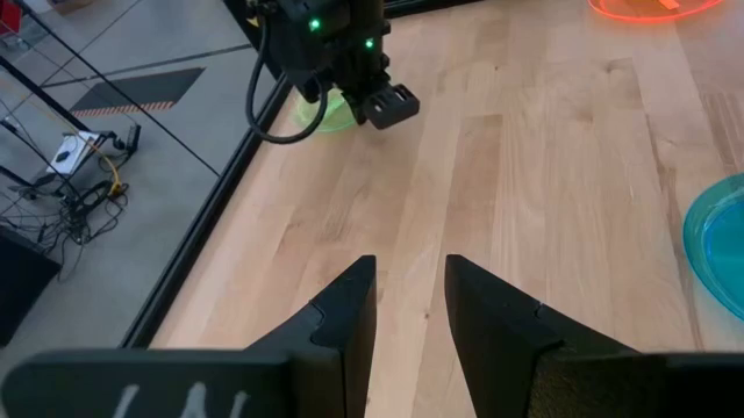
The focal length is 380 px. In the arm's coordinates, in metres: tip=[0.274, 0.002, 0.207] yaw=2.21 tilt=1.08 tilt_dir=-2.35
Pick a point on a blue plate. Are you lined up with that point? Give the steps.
Blue plate: at (714, 221)
Going straight down, the gripper lands: below the image
Error right in the image ≈ 0.217 m
Error up in the image ≈ 0.136 m
Image right, in the arm's axes = (cos(yaw), sin(yaw)) = (cos(2.21), sin(2.21)) = (-0.597, 0.803)
Image up, in the arm's axes = (-sin(yaw), cos(yaw)) = (-0.803, -0.597)
Move = error right × image right + error up × image up = 0.217 × (-0.597, 0.803) + 0.136 × (-0.803, -0.597) = (-0.239, 0.093) m
Target = tip + move = (0.274, 0.002) + (-0.239, 0.093) = (0.035, 0.095) m
Length of the move = √((-0.239)² + 0.093²) = 0.256 m
Lined up (within 0.02 m)? 0.256 ≥ 0.02, so no
